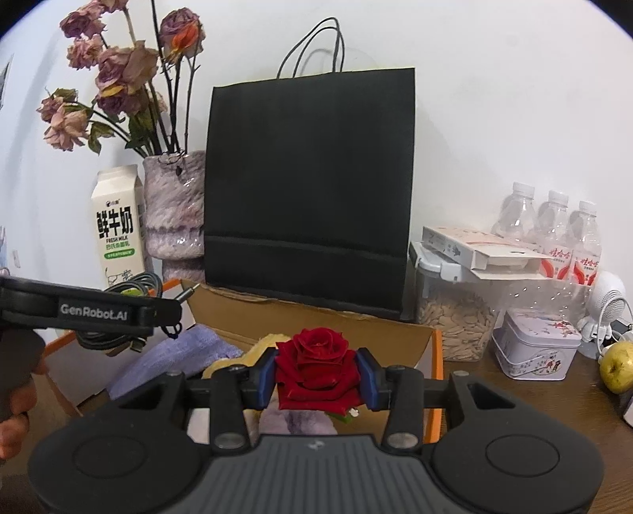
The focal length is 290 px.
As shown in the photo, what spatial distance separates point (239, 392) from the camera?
0.083m

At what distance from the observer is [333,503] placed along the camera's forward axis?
4.0cm

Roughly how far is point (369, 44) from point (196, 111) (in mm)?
300

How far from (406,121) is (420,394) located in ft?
0.826

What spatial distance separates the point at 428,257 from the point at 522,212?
0.168 meters

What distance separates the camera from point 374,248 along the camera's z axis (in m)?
0.297

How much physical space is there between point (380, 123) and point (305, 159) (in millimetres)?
88

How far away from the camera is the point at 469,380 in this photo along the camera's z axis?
0.264 feet

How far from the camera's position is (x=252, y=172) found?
314mm

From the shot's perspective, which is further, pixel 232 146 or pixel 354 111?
pixel 232 146

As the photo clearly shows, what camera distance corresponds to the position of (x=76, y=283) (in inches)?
26.41

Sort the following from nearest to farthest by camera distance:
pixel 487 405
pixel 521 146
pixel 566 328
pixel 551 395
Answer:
pixel 487 405
pixel 551 395
pixel 566 328
pixel 521 146

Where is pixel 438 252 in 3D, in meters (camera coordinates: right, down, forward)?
(0.139, -0.038, 0.319)

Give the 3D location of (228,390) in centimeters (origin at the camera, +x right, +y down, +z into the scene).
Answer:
(-2.6, 3.0, 8.0)

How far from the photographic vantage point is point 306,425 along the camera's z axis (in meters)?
0.175

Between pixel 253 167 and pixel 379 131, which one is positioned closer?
pixel 379 131

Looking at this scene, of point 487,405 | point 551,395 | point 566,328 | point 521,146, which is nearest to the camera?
point 487,405

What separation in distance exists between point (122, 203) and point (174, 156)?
103 millimetres

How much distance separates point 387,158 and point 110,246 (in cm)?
37.9

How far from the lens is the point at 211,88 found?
15.19 inches

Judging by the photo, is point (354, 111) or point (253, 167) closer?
point (354, 111)

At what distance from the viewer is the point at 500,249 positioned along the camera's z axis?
0.248 m

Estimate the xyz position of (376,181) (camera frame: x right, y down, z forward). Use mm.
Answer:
(58, -102, 272)
